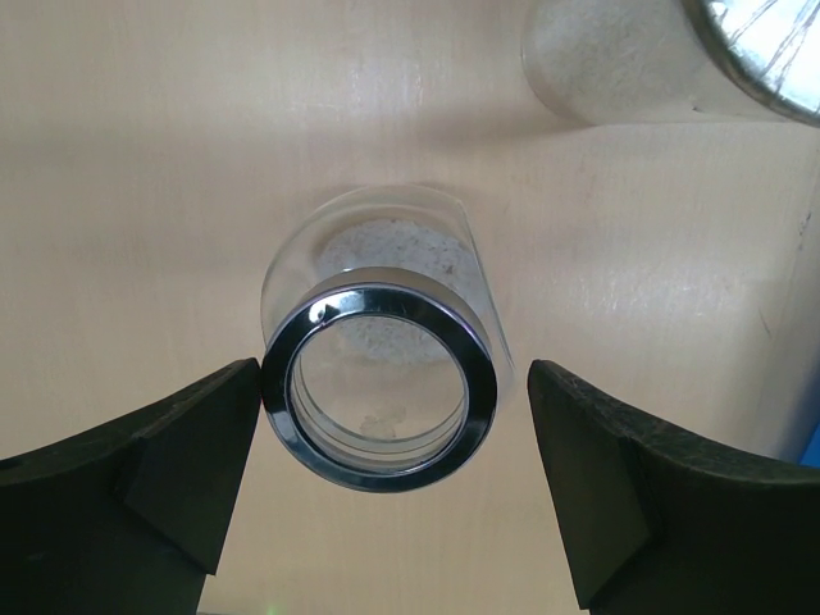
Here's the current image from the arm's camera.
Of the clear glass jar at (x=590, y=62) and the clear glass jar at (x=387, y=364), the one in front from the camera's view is the clear glass jar at (x=590, y=62).
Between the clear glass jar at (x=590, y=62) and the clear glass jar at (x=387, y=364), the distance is 166 mm.
